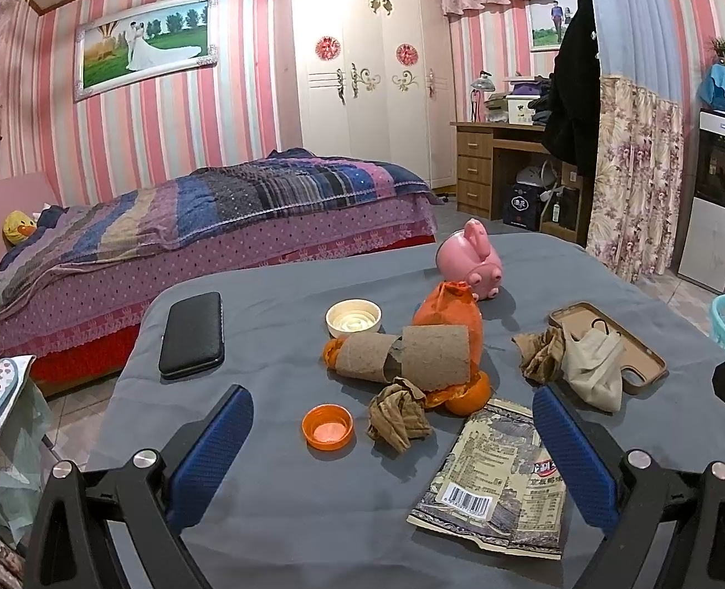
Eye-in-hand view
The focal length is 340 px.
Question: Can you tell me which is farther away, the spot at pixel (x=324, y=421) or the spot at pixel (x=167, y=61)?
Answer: the spot at pixel (x=167, y=61)

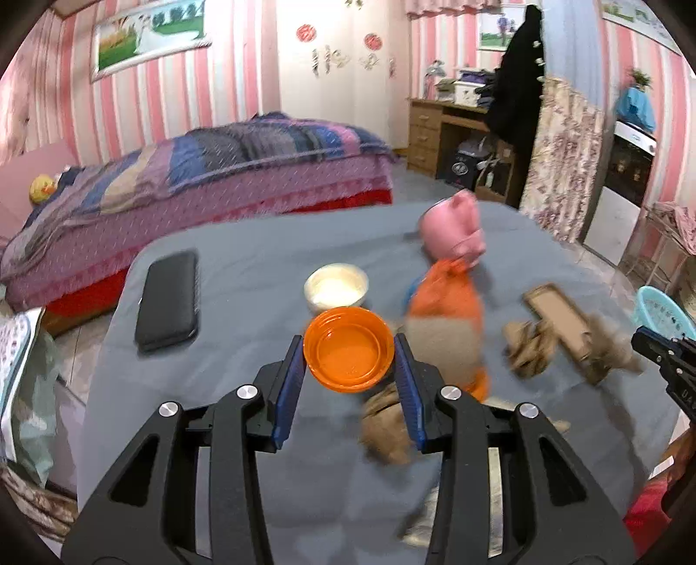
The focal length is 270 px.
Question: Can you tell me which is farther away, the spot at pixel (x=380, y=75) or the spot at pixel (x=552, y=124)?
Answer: the spot at pixel (x=380, y=75)

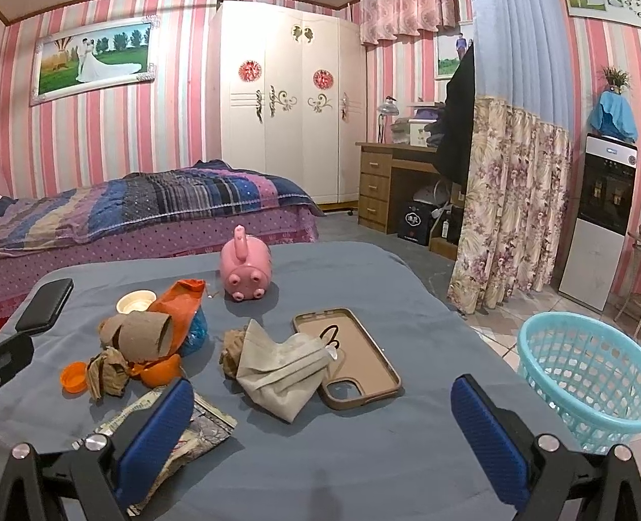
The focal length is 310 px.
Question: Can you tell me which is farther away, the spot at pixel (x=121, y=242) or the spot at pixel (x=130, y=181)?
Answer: the spot at pixel (x=130, y=181)

